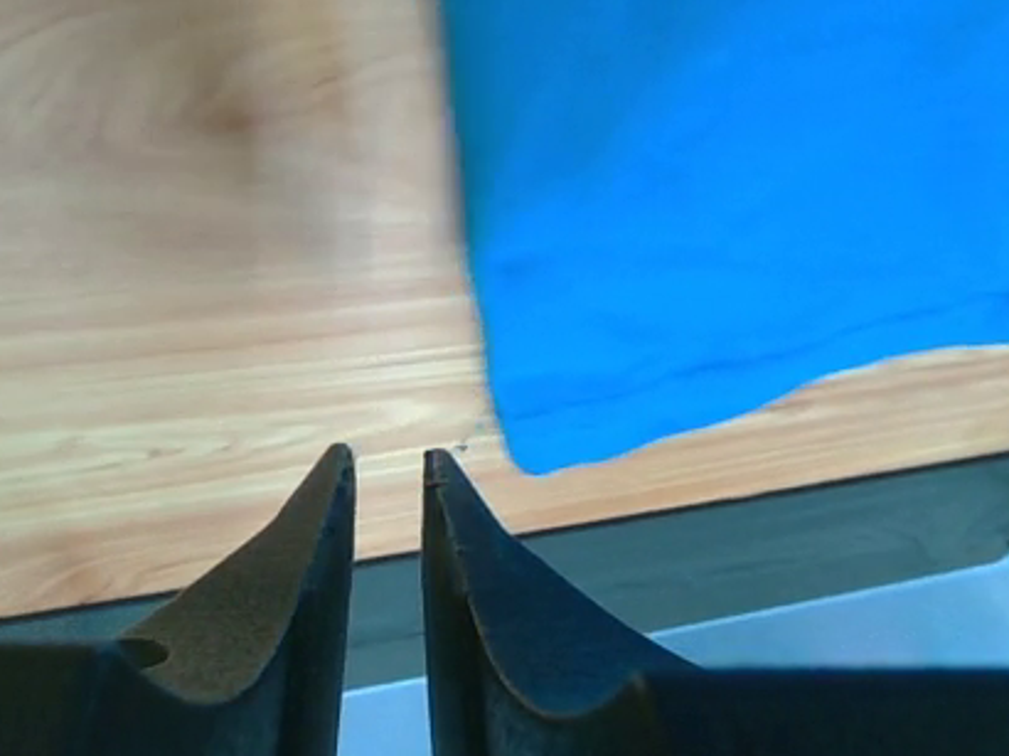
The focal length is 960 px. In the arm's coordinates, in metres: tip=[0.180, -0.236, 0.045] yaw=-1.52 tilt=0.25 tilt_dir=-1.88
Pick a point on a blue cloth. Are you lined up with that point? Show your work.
Blue cloth: pixel (805, 8)
Spot straight below the gripper: (342, 296)
Offset right in the picture ≈ 0.066 m
Offset up in the picture ≈ 0.054 m
Picture right, in the arm's axes = (cos(yaw), sin(yaw)) = (cos(-1.52), sin(-1.52)) = (0.051, -0.999)
Picture up, in the arm's axes = (-sin(yaw), cos(yaw)) = (0.999, 0.051)
Move = offset right × picture right + offset up × picture up = 0.066 × (0.051, -0.999) + 0.054 × (0.999, 0.051) = (0.057, -0.063) m
New position = tip + move = (0.180, -0.236) + (0.057, -0.063) = (0.237, -0.299) m
Length of the move = √(0.057² + (-0.063)²) = 0.085 m
Lined up (within 0.02 m)? 0.085 ≥ 0.02, so no
